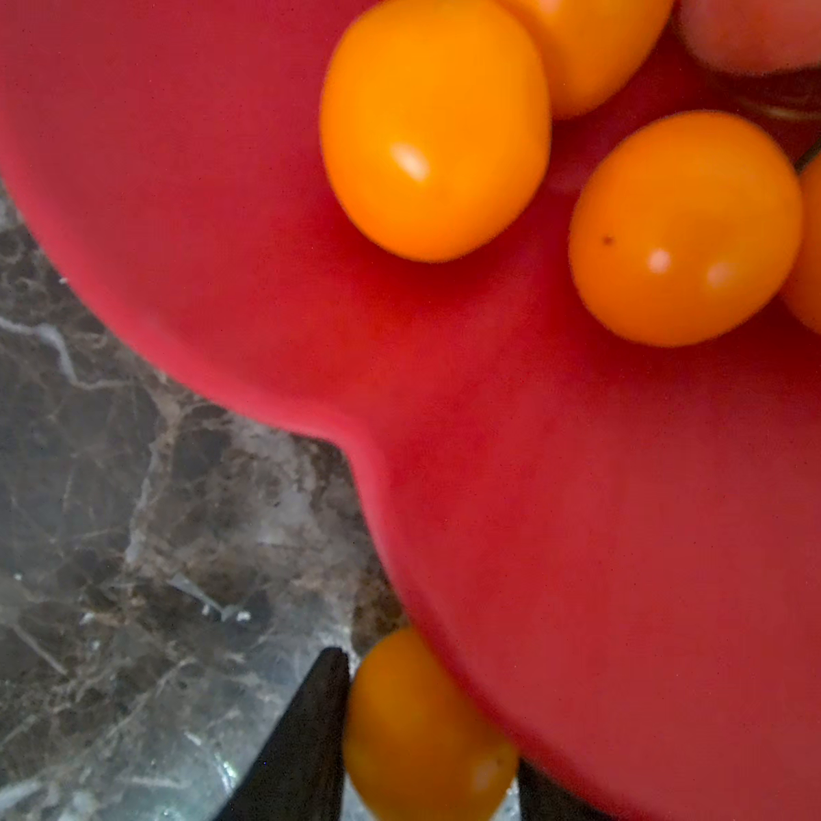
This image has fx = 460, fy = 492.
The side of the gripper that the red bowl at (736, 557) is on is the right.
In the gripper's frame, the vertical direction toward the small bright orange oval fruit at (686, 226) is up.
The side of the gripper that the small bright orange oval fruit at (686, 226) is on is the right.
